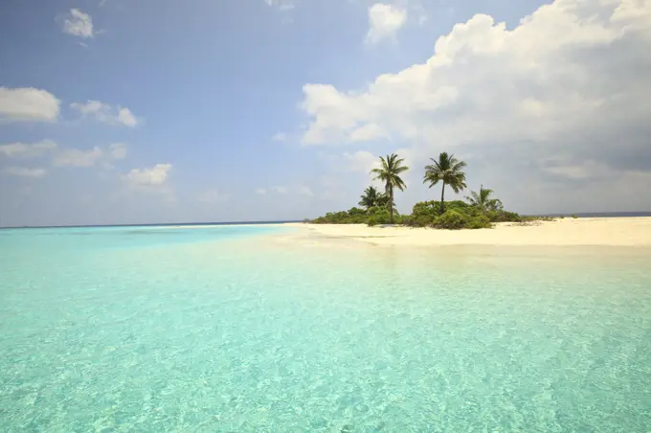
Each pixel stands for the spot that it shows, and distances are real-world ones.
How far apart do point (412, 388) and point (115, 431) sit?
3.18m

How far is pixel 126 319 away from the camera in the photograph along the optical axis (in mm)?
7074

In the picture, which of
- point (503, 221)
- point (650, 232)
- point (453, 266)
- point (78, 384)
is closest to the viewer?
point (78, 384)

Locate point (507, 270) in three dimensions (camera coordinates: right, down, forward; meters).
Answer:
(6.18, 1.83, 11.41)

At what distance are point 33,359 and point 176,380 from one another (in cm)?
265

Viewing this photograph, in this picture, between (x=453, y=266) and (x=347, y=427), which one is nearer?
(x=347, y=427)

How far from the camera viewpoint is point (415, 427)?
10.8ft

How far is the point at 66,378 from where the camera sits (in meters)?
4.46

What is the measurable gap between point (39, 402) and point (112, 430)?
50.7 inches

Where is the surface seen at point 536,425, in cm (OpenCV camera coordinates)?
(204, 202, 325)

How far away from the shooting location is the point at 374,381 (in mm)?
4207

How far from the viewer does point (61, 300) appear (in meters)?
8.90

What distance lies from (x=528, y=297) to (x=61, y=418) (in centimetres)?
876

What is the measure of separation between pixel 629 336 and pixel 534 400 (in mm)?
3071

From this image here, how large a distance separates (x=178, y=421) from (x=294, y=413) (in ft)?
3.91

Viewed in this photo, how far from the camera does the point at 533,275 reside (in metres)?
10.5

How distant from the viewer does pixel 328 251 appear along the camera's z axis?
19328 mm

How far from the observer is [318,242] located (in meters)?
25.8

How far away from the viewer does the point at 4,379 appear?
4.45 m

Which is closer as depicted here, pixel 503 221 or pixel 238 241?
pixel 238 241

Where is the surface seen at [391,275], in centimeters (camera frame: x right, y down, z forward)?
(219, 197, 1126)

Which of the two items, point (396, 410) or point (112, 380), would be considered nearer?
point (396, 410)

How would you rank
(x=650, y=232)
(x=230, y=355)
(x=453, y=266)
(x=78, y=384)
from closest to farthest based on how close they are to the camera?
(x=78, y=384)
(x=230, y=355)
(x=453, y=266)
(x=650, y=232)
